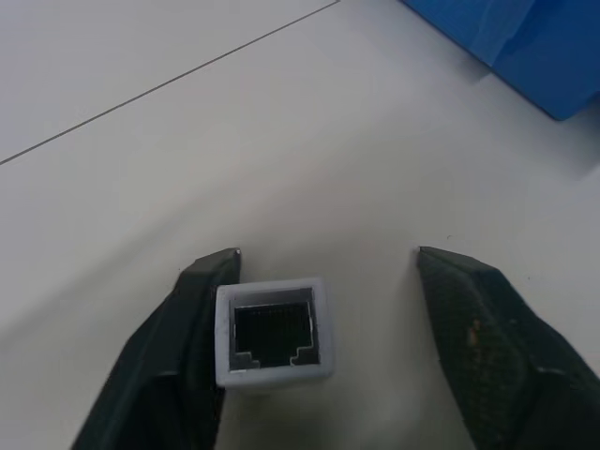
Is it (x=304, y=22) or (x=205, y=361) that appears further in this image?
(x=304, y=22)

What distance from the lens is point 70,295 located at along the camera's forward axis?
0.10m

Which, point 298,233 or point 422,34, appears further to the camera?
point 422,34

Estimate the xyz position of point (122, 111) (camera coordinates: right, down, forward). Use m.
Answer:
(-0.061, -0.039, 0.125)

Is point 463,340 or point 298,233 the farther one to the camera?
point 298,233

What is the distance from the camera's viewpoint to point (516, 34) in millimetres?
115

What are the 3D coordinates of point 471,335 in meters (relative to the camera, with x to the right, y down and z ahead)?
(0.033, 0.021, 0.070)

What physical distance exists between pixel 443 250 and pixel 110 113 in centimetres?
11.5

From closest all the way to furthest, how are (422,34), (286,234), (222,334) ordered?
(222,334) < (286,234) < (422,34)

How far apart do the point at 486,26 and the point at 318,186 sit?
80 mm

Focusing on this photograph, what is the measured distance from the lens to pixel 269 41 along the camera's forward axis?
14.3 centimetres

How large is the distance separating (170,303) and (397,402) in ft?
0.18

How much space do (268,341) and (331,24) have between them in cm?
13.1

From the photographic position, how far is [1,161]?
0.377 ft

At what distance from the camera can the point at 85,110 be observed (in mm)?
125

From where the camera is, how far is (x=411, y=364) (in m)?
0.09

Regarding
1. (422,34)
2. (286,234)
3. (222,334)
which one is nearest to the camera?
(222,334)

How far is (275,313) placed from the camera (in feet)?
0.24

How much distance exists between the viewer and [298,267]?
10.1cm

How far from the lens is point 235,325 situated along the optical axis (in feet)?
0.24

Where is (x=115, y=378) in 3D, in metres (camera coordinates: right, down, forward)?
(-0.031, 0.025, 0.061)

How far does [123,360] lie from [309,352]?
3.3cm
